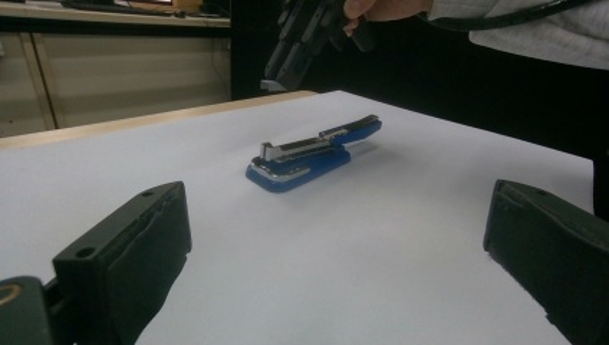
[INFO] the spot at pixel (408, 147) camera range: 0.471 meters
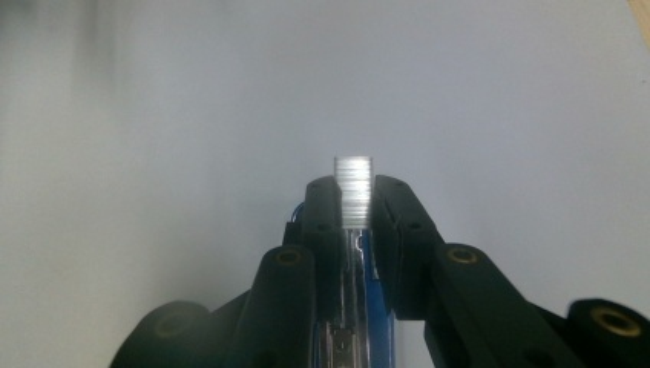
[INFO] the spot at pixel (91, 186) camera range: 0.225 meters
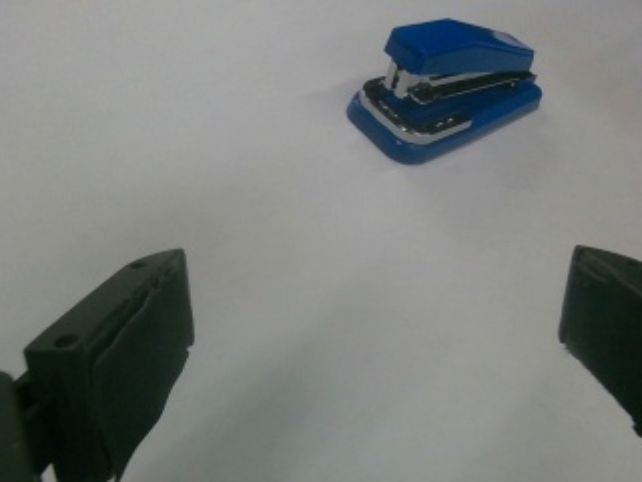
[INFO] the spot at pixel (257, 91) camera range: 0.247 meters
